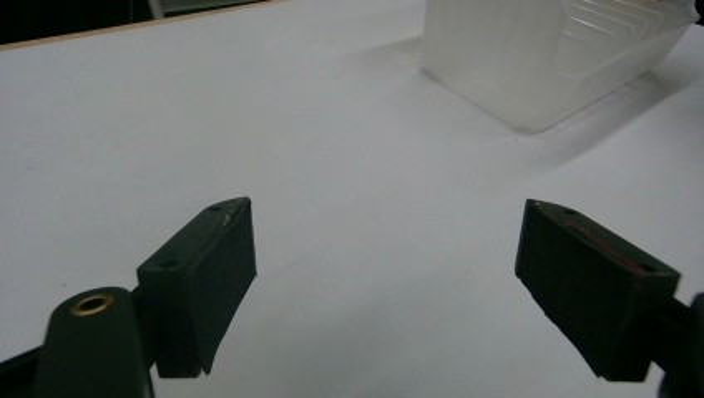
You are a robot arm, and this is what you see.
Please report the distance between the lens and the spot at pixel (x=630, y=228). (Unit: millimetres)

258

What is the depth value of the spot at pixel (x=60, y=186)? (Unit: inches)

9

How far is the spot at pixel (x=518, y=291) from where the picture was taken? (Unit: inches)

9

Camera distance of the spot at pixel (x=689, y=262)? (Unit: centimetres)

24

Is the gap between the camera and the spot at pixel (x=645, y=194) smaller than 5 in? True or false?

False

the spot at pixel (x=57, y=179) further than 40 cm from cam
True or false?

False

